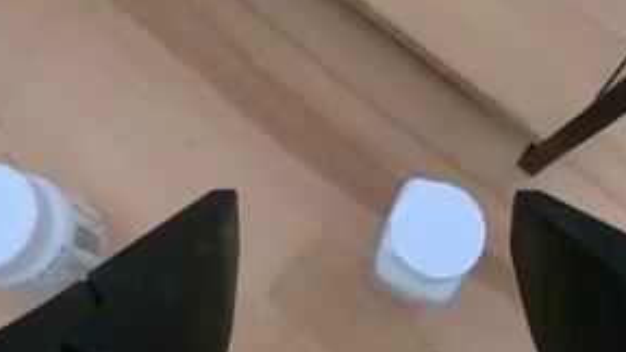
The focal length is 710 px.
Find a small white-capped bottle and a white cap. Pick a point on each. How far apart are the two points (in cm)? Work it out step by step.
Small white-capped bottle: pixel (14, 233), depth ≈ 27.4 cm
White cap: pixel (435, 224), depth ≈ 28.5 cm
Offset in the image plane ≈ 16.6 cm
Depth offset = 28.5 - 27.4 = 1.1 cm
Distance = sqrt(offset in the image plane^2 + depth offset^2) = sqrt(16.6^2 + 1.1^2) = 16.6 cm
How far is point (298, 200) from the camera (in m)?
0.373
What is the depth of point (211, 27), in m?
0.406
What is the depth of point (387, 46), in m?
0.401
